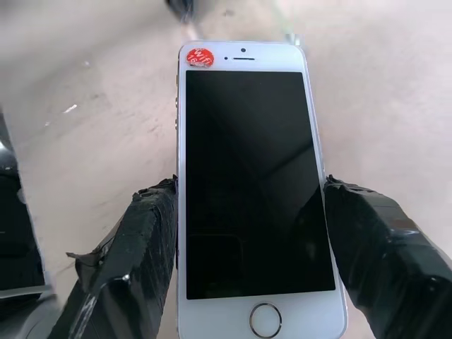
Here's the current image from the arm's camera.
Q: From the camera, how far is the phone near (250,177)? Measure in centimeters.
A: Approx. 9.8 cm
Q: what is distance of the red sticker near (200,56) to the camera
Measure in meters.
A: Approx. 0.114 m
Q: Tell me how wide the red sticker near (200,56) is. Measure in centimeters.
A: Approx. 1.1 cm
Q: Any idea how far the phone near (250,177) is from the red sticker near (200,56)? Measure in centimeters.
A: Approx. 5.5 cm
